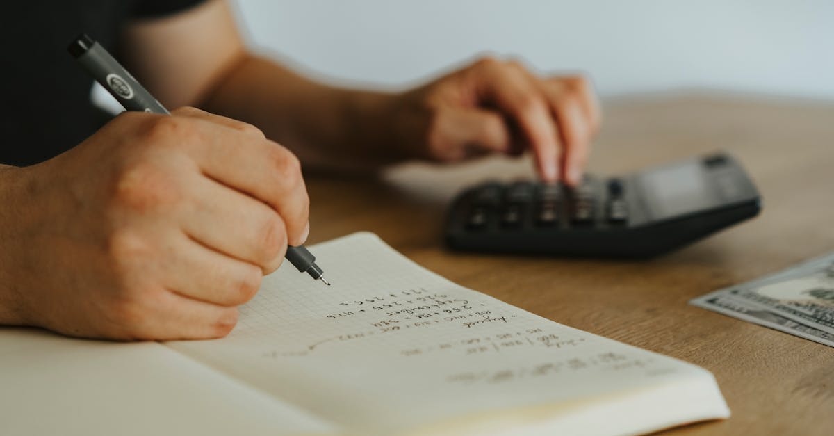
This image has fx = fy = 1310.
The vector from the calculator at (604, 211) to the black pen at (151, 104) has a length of 21 centimeters.
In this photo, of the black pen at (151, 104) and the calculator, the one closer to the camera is the black pen.
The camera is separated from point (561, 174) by 65 centimeters.
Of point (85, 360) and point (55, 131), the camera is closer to point (85, 360).
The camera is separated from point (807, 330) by 46 centimeters.
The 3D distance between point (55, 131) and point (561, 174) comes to 29 centimeters.
